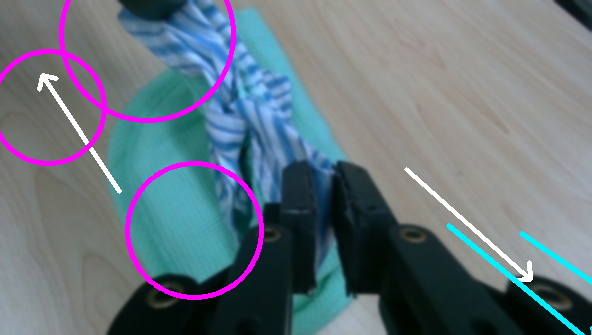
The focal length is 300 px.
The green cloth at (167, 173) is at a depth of 17 cm.
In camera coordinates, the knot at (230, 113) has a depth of 10 cm.
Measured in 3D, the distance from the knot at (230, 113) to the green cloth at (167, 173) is 9 cm.
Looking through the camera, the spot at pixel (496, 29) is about 28 cm away.
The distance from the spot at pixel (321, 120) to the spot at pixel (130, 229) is 13 cm.
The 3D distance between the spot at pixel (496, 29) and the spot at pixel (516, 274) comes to 22 cm.
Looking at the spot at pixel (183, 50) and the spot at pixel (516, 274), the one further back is the spot at pixel (516, 274).
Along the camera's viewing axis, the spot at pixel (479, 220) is 19 cm out.
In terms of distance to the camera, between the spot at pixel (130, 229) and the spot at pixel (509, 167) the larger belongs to the spot at pixel (509, 167).
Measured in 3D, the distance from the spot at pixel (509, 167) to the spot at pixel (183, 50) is 22 cm.
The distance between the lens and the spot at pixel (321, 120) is 20 cm.
